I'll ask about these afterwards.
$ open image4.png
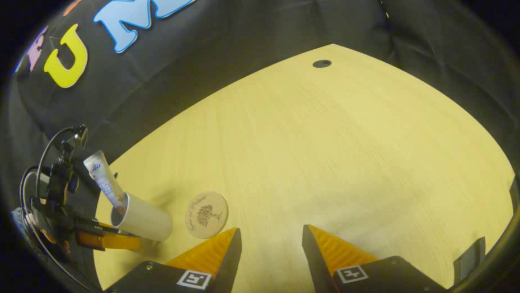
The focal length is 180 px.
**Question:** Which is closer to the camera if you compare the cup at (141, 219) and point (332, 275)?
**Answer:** Point (332, 275)

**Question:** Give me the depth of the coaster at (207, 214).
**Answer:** 27.2 centimeters

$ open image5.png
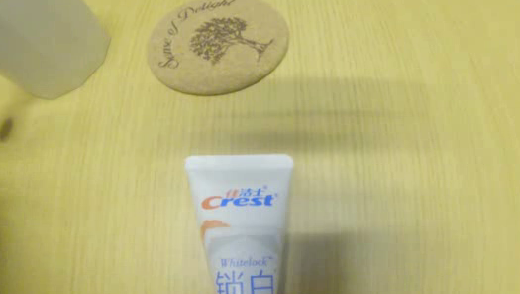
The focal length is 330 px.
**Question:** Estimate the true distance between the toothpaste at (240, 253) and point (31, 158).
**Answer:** 19.0 centimeters

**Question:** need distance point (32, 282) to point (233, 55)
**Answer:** 22.1 centimeters

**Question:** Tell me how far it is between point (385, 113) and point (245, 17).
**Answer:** 12.7 centimeters

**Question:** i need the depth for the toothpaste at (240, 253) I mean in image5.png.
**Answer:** 11.1 centimeters

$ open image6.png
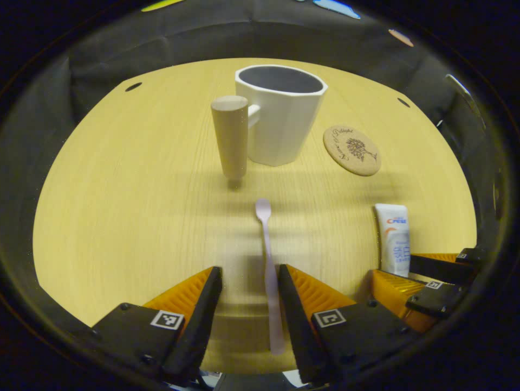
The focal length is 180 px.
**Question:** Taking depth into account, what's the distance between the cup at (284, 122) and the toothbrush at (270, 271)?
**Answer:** 14.6 centimeters

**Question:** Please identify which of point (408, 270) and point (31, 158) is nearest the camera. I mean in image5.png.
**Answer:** Point (408, 270)

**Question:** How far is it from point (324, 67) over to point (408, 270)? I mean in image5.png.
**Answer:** 14.7 centimeters

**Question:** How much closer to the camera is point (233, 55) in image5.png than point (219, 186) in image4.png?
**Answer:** 9.7 centimeters

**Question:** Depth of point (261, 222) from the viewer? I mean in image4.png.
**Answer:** 23.2 centimeters

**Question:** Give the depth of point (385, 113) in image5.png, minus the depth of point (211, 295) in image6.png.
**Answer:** 9.1 centimeters

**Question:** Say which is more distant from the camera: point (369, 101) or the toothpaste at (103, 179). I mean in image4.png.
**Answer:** Point (369, 101)

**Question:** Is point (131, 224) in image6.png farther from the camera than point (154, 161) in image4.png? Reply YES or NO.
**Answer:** NO

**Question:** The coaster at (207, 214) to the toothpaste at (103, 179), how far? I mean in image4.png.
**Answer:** 18.4 centimeters

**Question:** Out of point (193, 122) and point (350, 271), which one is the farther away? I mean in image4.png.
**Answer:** Point (193, 122)

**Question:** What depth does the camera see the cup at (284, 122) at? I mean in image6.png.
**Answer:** 13.0 centimeters

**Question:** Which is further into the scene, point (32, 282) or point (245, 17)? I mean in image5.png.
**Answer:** Point (245, 17)

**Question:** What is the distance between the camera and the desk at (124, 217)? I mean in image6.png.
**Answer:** 15.2 centimeters

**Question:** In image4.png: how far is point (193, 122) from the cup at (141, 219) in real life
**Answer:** 36.0 centimeters

